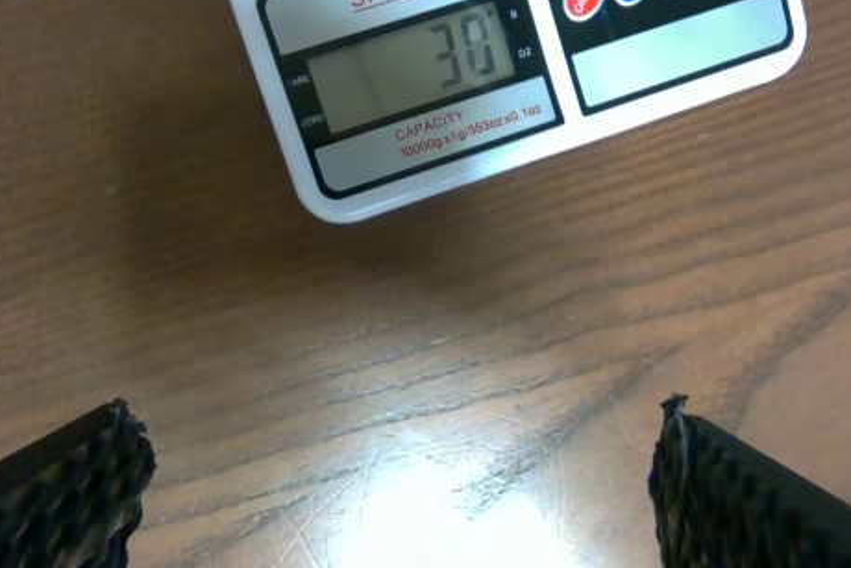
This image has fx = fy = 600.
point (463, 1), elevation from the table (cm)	1.9
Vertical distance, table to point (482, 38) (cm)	1.8
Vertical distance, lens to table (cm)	17.0
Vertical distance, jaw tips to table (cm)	7.4
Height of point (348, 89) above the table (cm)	1.7
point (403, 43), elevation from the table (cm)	1.8
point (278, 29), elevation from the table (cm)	2.0
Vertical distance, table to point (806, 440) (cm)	0.0
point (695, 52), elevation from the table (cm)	1.5
